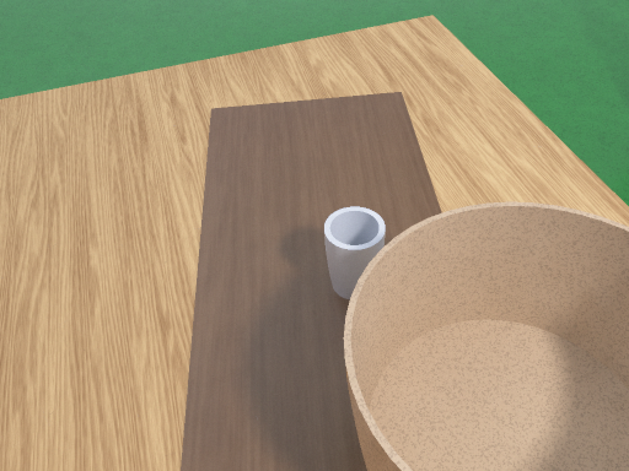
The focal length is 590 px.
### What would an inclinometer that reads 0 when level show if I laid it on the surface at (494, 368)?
0 deg.

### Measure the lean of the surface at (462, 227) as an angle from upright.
3 deg.

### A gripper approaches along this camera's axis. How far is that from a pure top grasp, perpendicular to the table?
44 deg.

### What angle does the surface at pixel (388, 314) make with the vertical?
6 deg.

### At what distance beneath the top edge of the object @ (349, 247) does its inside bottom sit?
62 mm.

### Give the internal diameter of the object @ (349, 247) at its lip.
38 mm.

